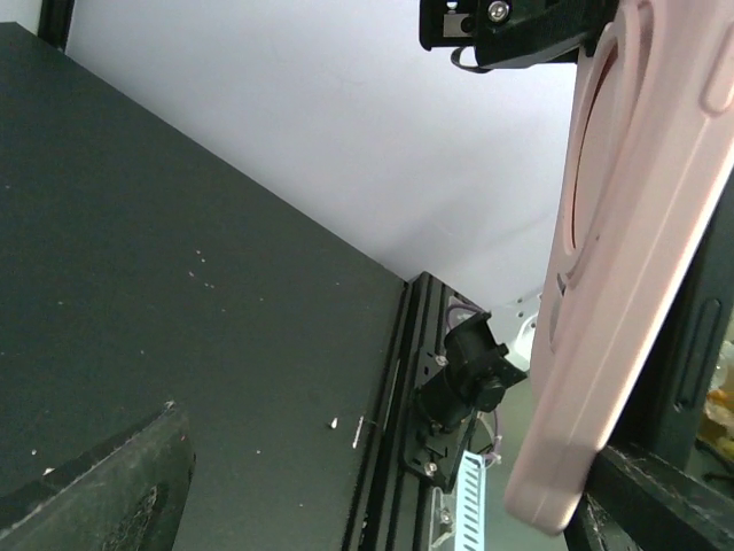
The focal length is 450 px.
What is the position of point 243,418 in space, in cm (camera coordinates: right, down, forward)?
(-11.9, 13.3, 43.0)

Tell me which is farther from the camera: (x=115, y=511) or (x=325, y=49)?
(x=325, y=49)

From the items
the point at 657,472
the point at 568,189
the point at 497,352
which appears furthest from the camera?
the point at 497,352

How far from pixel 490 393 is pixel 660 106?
0.44m

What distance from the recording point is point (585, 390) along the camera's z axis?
7.5 cm

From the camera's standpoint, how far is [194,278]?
20.27 inches

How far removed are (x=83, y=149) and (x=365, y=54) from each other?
0.40m

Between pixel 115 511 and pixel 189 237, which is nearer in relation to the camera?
pixel 115 511

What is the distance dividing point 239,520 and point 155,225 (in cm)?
34.6

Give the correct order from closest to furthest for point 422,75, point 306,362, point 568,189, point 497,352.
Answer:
point 568,189 → point 497,352 → point 306,362 → point 422,75

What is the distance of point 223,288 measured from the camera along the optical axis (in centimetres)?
52.8

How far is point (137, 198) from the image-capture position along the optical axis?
55.2cm

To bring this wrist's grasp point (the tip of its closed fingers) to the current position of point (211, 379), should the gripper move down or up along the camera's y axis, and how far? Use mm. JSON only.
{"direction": "down", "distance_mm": 65}

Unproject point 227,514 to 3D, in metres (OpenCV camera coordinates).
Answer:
(-0.114, 0.191, 0.363)

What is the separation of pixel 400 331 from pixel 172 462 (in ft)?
1.95

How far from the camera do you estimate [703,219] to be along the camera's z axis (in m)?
0.07

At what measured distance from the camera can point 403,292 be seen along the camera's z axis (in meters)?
0.76

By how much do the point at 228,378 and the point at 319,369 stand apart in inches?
4.45

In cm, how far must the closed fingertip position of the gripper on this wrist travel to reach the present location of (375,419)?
44.8

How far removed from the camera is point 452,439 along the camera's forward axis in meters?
0.55

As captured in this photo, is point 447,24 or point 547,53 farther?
point 447,24

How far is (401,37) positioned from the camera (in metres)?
0.64

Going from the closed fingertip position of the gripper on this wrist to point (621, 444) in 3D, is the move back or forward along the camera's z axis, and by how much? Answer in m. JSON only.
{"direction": "back", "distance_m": 0.021}

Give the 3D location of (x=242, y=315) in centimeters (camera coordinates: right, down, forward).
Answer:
(-14.4, 4.1, 51.7)

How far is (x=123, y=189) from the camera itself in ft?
1.79

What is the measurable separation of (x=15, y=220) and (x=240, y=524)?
358 mm

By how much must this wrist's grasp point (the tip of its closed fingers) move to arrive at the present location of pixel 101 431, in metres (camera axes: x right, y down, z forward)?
(-0.211, 0.087, 0.257)
